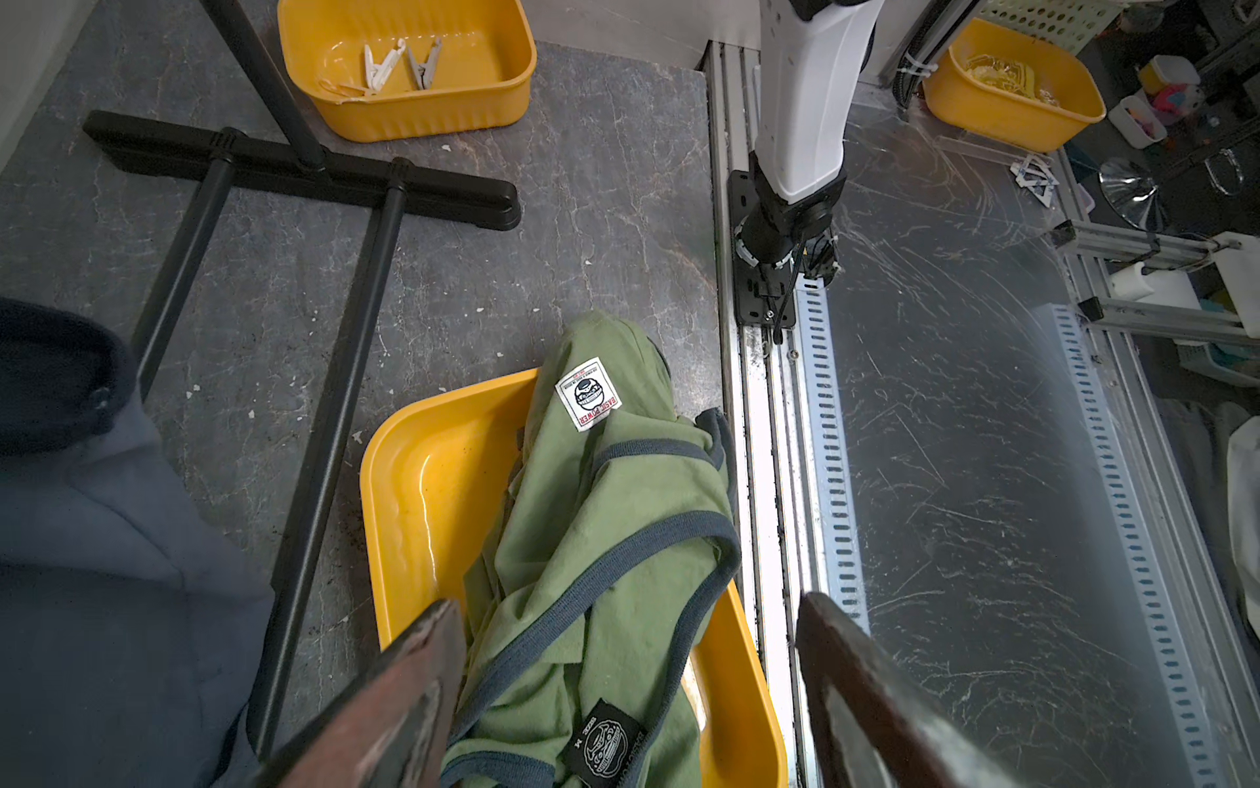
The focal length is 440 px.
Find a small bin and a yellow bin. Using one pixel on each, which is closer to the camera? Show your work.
Small bin: pixel (986, 110), depth ≈ 63.5 cm
Yellow bin: pixel (440, 458), depth ≈ 39.5 cm
Comparison: 39.5 < 63.5
Closer: yellow bin
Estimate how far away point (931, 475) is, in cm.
48.7
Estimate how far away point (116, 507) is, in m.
0.153
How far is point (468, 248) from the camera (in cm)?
47.3
